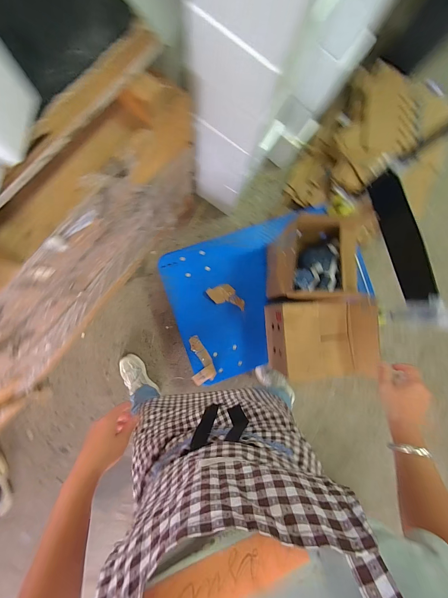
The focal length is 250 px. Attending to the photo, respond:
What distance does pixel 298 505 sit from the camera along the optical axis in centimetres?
22.6

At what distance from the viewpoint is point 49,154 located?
453 mm

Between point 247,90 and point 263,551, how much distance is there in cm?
79.9

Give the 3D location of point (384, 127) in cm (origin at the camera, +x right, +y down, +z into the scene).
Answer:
(70.6, -75.4, 111.5)

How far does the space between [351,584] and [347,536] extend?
27 millimetres

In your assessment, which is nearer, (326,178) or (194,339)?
(194,339)

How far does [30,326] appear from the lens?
71.9 centimetres

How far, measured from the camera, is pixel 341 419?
4.171 feet

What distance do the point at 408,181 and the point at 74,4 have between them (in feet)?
4.50

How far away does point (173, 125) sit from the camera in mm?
625

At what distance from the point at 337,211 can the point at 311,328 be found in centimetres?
52.9

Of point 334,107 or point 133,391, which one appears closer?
point 133,391

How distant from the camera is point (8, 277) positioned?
529mm

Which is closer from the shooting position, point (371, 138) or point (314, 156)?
point (371, 138)

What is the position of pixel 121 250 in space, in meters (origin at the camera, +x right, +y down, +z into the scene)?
(-0.350, -0.167, 0.869)

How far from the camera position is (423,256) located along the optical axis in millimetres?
748

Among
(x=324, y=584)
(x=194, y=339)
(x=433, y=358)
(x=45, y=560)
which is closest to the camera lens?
(x=324, y=584)

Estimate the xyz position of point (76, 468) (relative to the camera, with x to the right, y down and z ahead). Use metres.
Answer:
(-0.228, 0.261, 0.391)

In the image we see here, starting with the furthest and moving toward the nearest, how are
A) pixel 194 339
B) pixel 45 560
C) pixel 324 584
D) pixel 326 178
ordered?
pixel 326 178 > pixel 194 339 > pixel 45 560 > pixel 324 584

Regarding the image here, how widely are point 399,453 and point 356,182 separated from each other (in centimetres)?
106.8

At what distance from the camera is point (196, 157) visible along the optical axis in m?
0.89

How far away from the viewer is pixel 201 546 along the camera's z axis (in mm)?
221

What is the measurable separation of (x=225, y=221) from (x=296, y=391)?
917 millimetres
